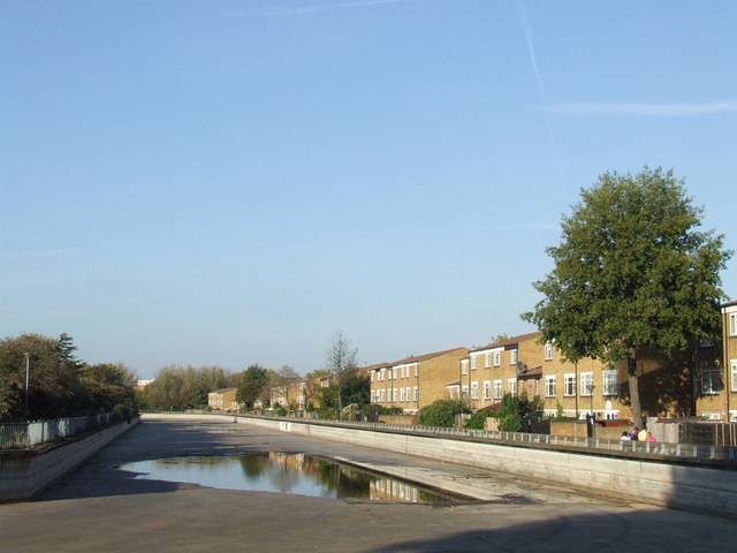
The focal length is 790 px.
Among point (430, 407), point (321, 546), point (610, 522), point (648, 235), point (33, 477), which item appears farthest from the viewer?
point (430, 407)

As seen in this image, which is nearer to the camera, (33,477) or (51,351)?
(33,477)

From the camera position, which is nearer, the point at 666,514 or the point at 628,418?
the point at 666,514

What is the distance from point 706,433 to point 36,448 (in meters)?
29.7

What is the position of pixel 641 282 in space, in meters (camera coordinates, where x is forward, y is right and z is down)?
(48.22, 16.68, 0.39)

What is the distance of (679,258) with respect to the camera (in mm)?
46969

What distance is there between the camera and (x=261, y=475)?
42.9 meters

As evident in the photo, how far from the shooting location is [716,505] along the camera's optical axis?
22.4m

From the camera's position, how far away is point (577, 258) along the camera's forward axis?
50188mm

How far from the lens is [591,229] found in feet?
163

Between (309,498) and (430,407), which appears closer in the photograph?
(309,498)

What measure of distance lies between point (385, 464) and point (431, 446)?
4350 mm

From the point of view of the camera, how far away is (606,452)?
30609 millimetres

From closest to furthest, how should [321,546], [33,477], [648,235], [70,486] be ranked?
[321,546], [33,477], [70,486], [648,235]

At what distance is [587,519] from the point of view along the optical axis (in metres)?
22.3

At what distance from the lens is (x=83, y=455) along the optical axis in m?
46.3

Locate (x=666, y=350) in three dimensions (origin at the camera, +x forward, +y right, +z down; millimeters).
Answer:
(48062, 18091, 4514)

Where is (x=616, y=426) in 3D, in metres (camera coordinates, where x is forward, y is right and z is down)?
(50.78, 15.94, 9.65)

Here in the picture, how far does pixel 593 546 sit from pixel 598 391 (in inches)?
1664

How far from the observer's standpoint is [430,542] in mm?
18359

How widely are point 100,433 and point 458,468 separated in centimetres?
2966

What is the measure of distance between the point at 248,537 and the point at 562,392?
154 feet

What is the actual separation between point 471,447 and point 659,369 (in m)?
20.2
